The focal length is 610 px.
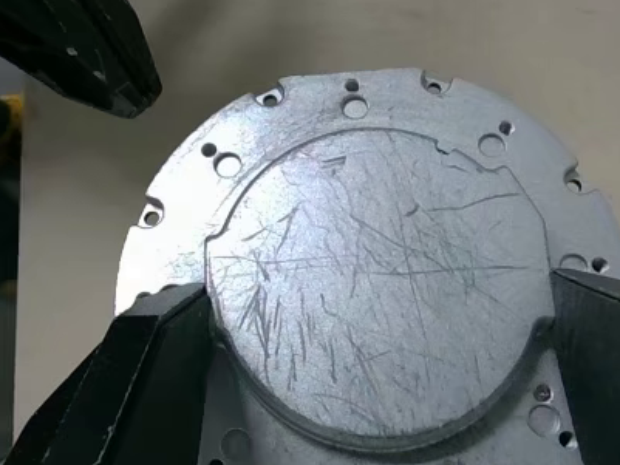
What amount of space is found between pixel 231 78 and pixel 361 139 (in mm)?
75

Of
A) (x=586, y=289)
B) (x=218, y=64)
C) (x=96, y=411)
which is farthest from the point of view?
(x=218, y=64)

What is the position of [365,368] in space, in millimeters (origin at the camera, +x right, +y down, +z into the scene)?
(8, 21, 91)

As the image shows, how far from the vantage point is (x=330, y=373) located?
0.091 metres

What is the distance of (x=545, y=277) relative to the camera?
0.097 m

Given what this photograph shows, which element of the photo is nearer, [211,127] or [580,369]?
[580,369]

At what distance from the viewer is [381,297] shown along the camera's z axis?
0.095 metres

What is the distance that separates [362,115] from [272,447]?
0.191 feet

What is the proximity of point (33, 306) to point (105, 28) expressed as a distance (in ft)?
0.223

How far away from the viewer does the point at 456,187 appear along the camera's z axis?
0.102 m

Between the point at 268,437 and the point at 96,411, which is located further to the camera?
the point at 268,437

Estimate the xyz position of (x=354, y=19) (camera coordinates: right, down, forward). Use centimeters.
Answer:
(1.3, -6.1, 17.5)

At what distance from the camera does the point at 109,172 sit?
15.8cm

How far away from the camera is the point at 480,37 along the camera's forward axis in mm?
170

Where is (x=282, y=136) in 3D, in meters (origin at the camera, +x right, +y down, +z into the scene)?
(-0.005, -0.017, 0.109)

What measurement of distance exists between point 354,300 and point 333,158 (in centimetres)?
2.5

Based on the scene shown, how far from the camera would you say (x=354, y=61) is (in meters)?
0.169

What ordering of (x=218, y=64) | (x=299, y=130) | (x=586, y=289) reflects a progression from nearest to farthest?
(x=586, y=289) → (x=299, y=130) → (x=218, y=64)

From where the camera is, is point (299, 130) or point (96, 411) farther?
point (299, 130)

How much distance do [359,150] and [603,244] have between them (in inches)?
1.73

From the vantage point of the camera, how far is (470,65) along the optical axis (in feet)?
0.545

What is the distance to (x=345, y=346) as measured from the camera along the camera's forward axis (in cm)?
9.2

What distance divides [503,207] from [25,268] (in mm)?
114
